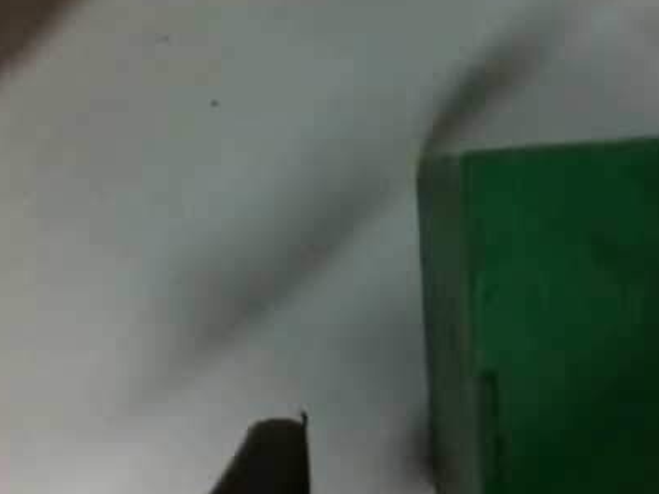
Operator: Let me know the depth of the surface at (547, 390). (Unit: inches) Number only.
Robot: 3.8
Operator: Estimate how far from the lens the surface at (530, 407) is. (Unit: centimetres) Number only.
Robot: 9.7
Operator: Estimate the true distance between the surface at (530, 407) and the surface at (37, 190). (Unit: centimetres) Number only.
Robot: 8.1
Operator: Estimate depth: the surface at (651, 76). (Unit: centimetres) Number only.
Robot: 14.7
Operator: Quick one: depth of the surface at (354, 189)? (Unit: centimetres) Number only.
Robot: 14.6
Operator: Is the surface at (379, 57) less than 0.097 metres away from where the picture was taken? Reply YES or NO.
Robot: NO
